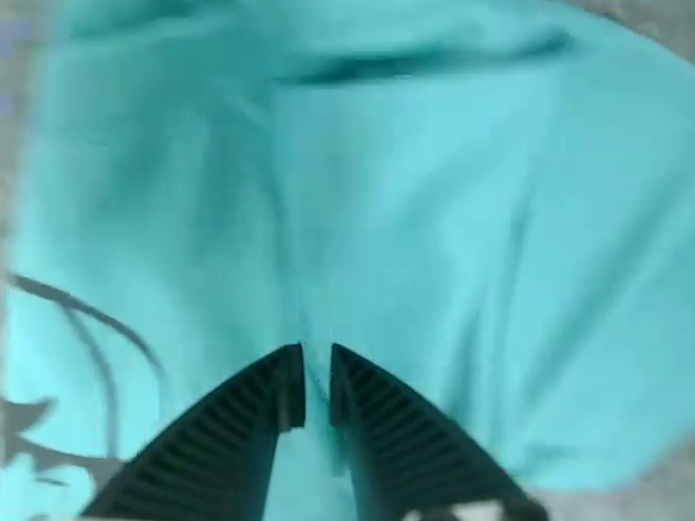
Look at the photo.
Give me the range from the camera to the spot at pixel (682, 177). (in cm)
14.0
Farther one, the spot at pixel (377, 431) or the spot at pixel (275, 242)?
spot at pixel (275, 242)
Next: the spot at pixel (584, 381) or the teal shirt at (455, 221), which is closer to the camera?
teal shirt at (455, 221)
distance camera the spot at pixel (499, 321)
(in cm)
14.8
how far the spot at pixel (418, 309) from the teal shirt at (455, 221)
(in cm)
2.5
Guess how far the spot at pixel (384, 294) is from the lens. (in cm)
14.0
